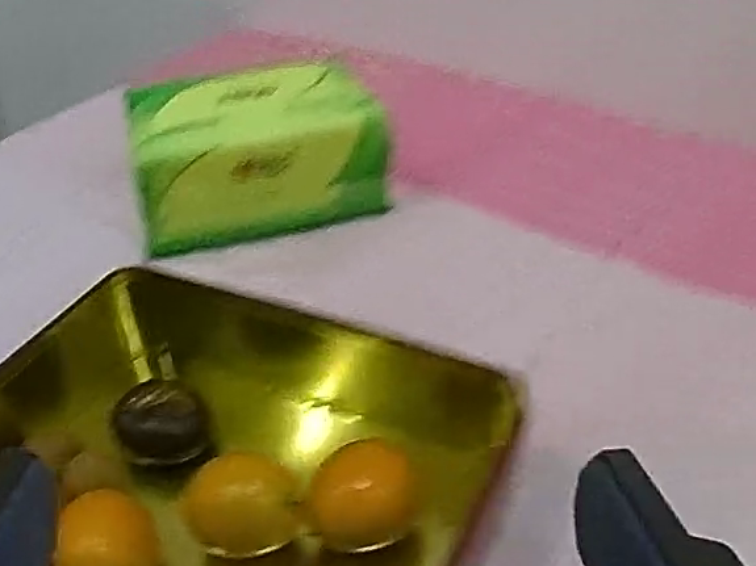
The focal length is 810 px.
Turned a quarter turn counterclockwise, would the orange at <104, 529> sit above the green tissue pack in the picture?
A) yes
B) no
B
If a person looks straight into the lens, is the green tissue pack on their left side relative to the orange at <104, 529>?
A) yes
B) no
A
